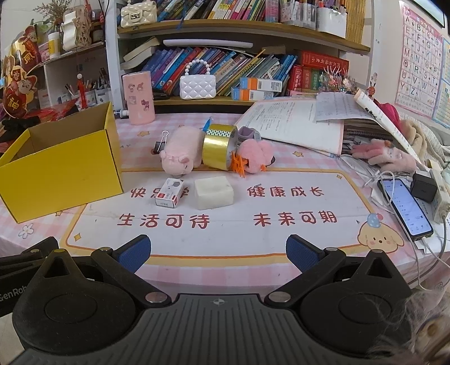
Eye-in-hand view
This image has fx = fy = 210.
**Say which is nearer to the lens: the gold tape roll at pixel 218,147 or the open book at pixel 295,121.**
The gold tape roll

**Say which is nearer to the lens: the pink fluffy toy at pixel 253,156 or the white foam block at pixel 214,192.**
The white foam block

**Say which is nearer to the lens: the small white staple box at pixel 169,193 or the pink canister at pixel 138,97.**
The small white staple box

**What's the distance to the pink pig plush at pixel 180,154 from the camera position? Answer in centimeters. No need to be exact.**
34 centimeters

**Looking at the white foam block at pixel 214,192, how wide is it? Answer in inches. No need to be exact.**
2 inches

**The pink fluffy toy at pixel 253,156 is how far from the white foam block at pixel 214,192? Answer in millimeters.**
106 millimeters

